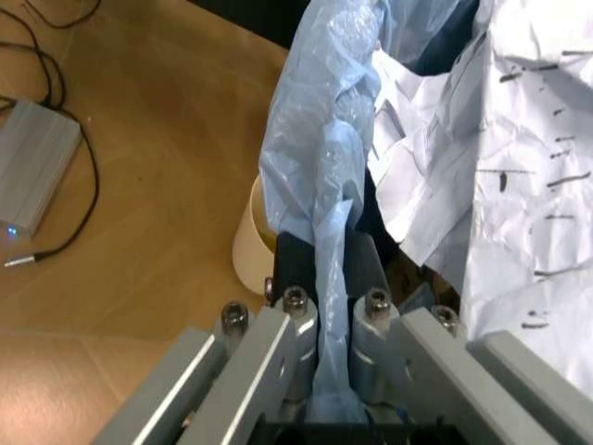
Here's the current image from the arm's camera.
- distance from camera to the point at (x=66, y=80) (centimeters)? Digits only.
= 86.8
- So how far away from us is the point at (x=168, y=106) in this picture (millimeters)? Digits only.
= 998
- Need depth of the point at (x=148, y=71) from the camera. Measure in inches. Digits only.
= 39.6
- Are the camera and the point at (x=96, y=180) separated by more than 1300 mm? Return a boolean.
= False
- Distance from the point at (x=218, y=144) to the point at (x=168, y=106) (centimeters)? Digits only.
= 18.4
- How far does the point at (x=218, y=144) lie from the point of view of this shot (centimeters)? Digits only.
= 104.1
